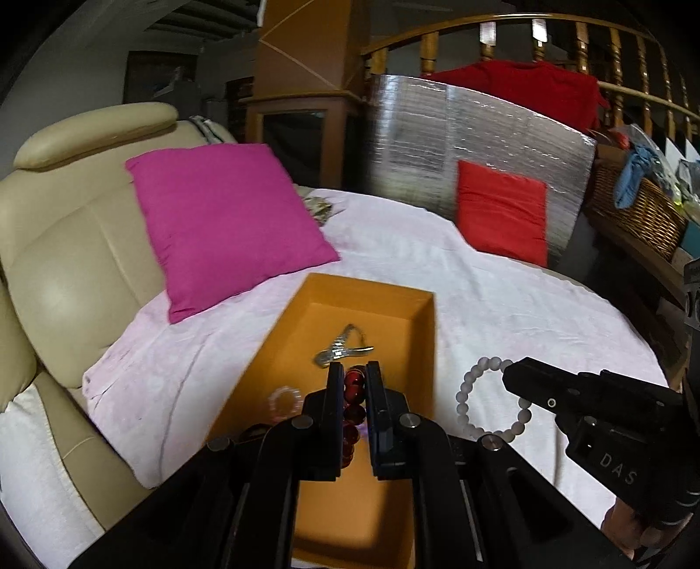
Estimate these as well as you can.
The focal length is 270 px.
**Question:** Which is closer: point [323, 353], point [534, 331]?
**Answer:** point [323, 353]

**Question:** What distance separates point [527, 330] from the camera (millimeters)?
**Answer:** 431 millimeters from the camera.

**Question:** Looking at this photo, what's the depth of point [429, 174] (millimeters)?
**Answer:** That's 1021 millimeters.

**Question:** the depth at point [137, 177] (millimeters)?
**Answer:** Estimated at 366 millimeters.

**Question:** Is point [149, 395] set back farther from the camera than point [384, 143]?
**Answer:** No.

**Question:** Any idea how far point [429, 174] is from point [384, 143] (millimeters)?
**Answer:** About 231 millimeters.

